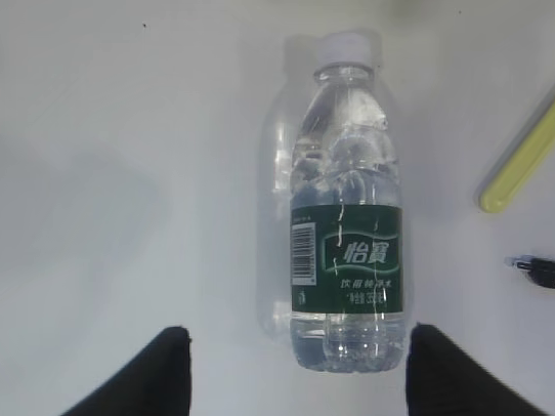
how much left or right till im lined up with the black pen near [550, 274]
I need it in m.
Maybe 0.152 metres right.

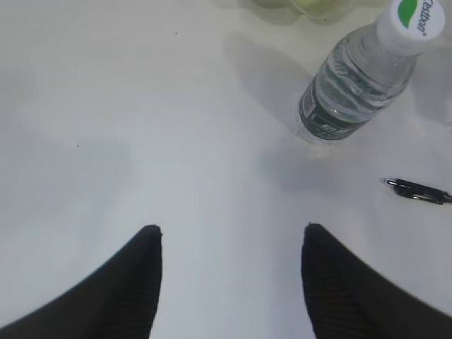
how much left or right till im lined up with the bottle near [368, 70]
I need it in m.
Maybe 0.089 metres right.

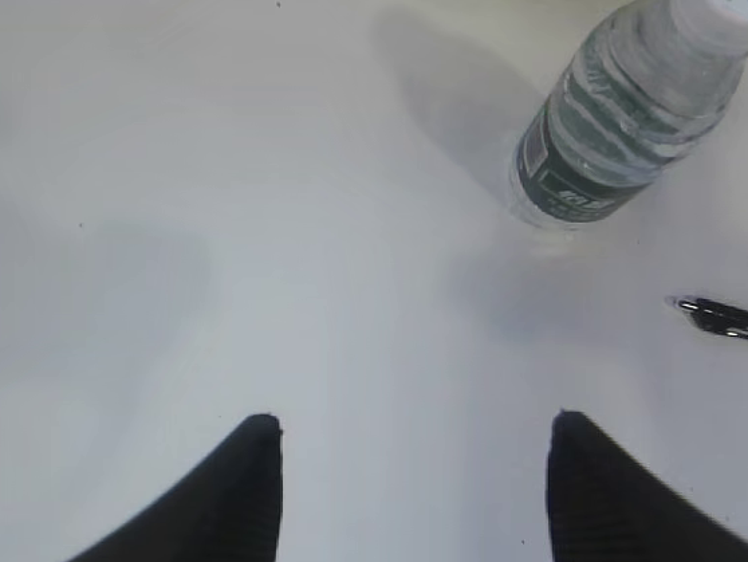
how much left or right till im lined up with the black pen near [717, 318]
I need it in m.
Maybe 0.157 metres right.

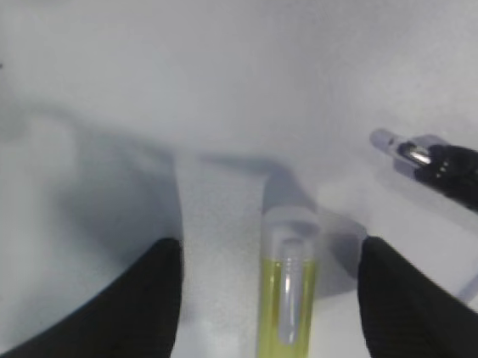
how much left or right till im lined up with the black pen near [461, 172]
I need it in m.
Maybe 0.049 metres right.

